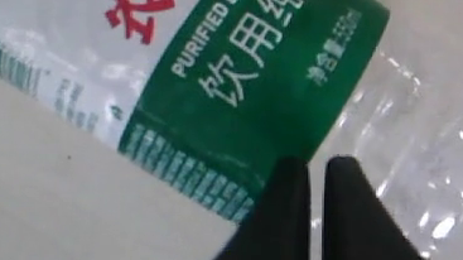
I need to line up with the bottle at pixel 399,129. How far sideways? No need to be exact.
Right 1 in.
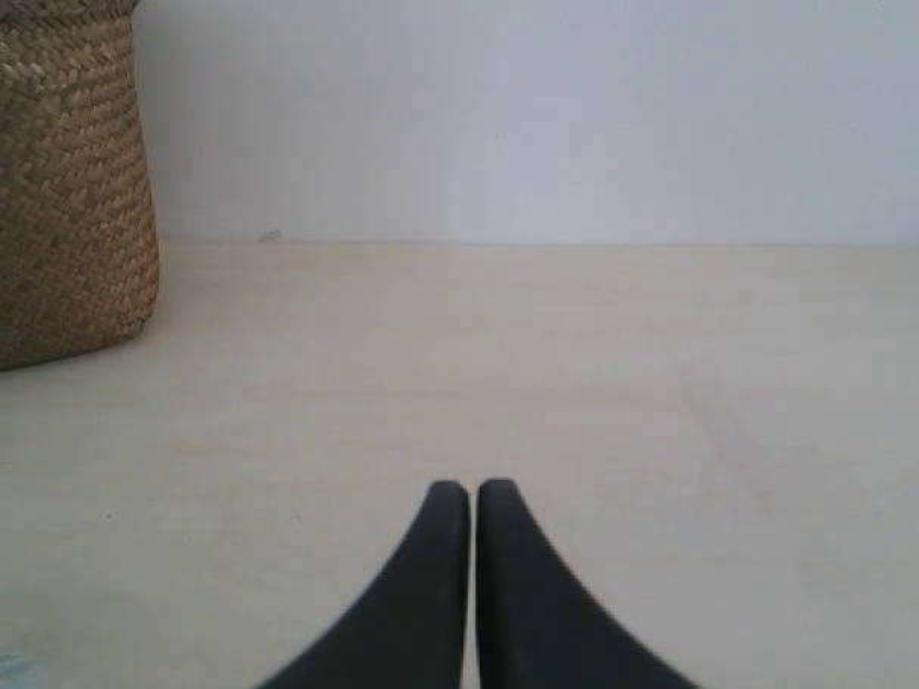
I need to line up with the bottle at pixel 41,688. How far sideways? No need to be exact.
Left 7 in.
